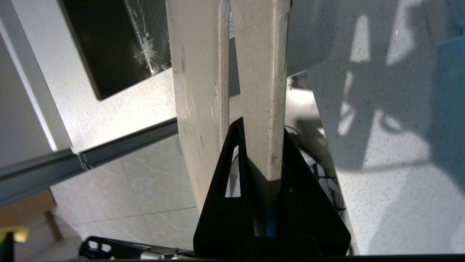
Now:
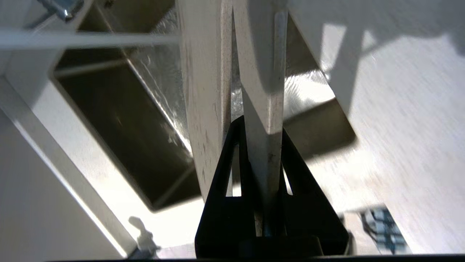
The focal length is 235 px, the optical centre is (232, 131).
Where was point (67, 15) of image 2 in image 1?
out of view
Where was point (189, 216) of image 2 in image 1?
[137, 102]
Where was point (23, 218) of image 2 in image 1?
out of view
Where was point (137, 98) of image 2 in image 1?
[114, 10]
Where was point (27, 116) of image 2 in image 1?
out of view
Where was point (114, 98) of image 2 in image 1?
out of view
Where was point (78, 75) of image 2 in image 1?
out of view
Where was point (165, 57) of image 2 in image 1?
out of view
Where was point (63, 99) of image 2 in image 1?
out of view
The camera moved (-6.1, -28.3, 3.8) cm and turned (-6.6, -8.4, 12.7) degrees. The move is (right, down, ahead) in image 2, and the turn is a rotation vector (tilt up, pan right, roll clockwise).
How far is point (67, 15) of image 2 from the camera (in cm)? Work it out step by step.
Same point in image 1: out of view, so can't triangulate
Estimated depth ~ 37.2 cm
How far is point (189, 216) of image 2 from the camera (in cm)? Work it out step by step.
Same point in image 1: (137, 102)
Lens distortion: small
Corrected for the turn = (137, 102) rotated by (6.6, 8.4, -12.7) degrees = (167, 94)
Shift in y = 94 - 216 = -122 px
Pixels from centre = 94 - 131 = -37 px
Depth = (focal length * move down - pixels from centre * move ahead) / shift = (235 * (-28.3) - (-37) * 3.8) / (-122) = (-6650.5 - (-140.6)) / (-122) = -6509.9 / (-122) = 53.4 cm
